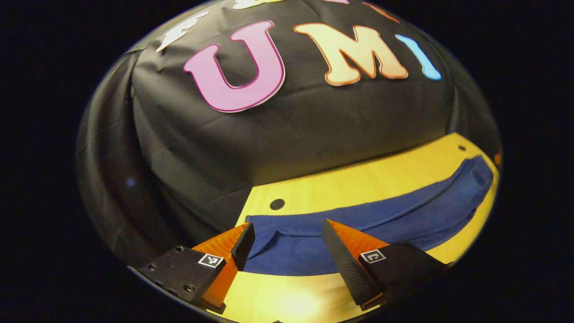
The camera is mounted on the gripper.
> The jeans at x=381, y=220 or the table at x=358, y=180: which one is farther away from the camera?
table
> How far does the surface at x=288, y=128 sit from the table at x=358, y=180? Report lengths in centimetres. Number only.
30.6
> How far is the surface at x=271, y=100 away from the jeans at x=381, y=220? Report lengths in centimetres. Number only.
47.9
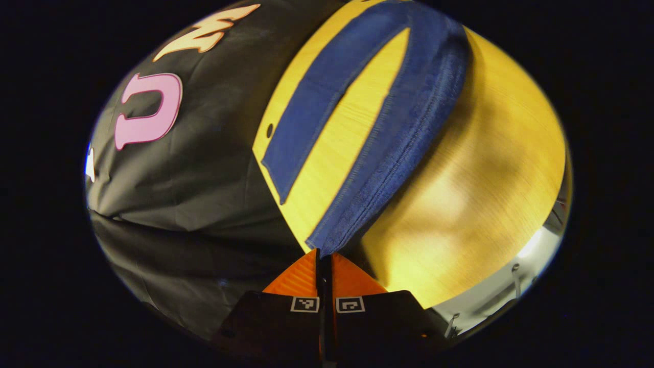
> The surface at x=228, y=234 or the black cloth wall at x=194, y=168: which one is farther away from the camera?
surface at x=228, y=234
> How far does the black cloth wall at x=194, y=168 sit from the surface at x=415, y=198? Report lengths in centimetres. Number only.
80.7
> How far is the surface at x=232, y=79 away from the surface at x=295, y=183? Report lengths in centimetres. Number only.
56.0
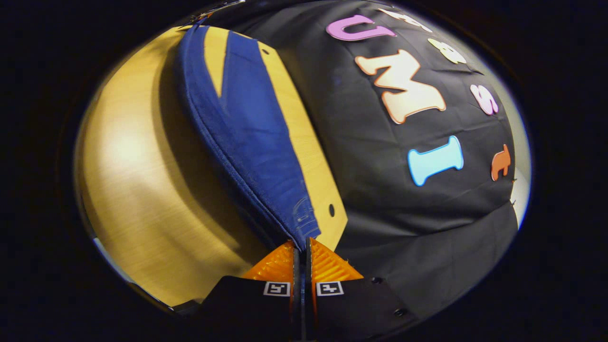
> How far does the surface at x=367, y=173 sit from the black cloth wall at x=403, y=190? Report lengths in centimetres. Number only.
19.1
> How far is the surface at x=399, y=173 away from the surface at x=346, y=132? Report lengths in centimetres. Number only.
29.2
